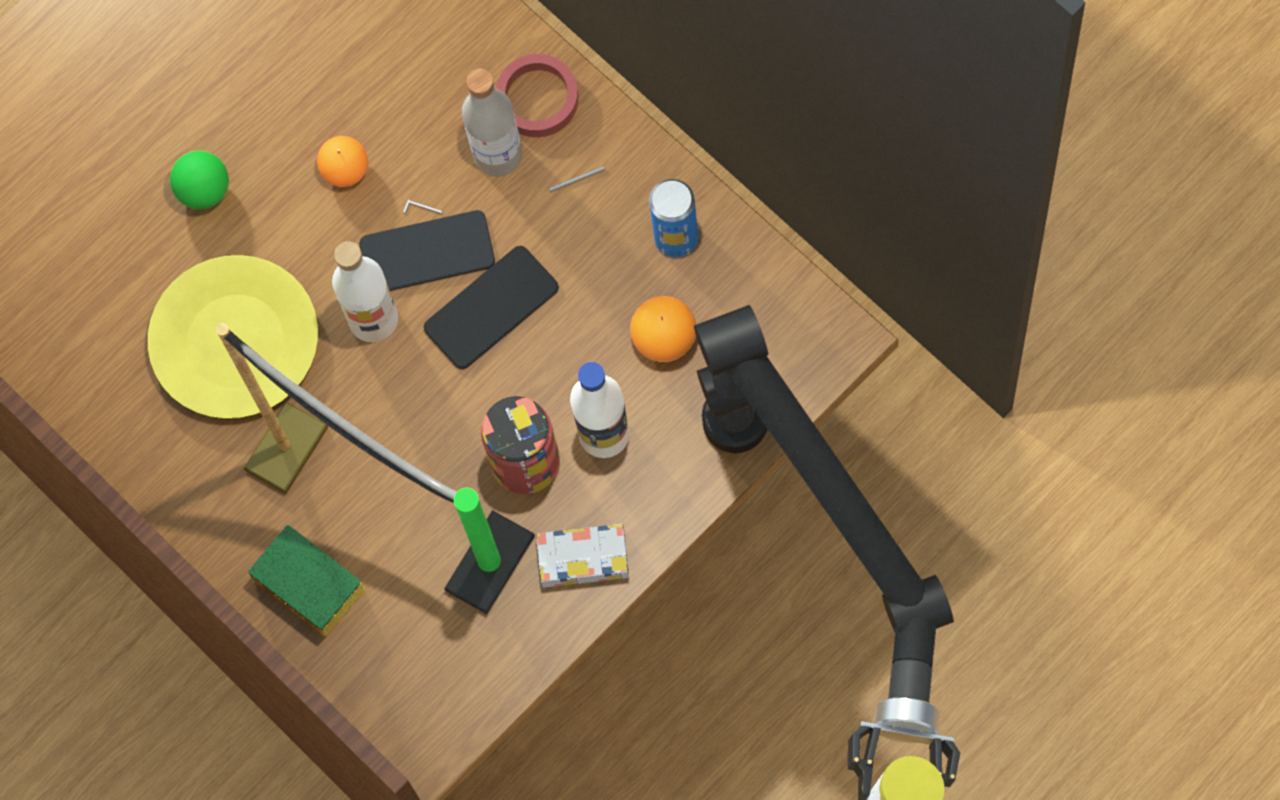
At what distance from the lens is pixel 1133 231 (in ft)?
16.32

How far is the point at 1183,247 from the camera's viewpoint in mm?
4962

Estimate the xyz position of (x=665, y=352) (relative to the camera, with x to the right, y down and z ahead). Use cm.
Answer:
(3.0, -5.6, 399.4)

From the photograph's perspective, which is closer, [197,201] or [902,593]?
[902,593]

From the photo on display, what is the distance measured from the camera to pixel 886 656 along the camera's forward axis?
480.6 cm

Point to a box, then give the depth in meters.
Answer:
(582, 555), 3.952 meters

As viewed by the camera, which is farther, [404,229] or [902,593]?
[404,229]

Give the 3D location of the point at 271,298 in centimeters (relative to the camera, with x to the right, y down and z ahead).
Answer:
(-44.2, -12.2, 408.8)

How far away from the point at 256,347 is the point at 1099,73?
1557 mm

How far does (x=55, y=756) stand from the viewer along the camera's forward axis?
15.832 ft

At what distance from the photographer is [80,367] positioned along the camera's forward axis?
4.08 m

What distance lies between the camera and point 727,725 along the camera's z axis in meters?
4.79

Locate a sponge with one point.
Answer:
[306, 580]

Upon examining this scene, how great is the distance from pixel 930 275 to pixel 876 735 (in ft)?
3.34

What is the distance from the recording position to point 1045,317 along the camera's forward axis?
16.211ft

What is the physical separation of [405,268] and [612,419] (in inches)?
14.52

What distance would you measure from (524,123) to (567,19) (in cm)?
99.0

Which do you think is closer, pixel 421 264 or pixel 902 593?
pixel 902 593

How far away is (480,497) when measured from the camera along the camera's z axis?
13.153 ft
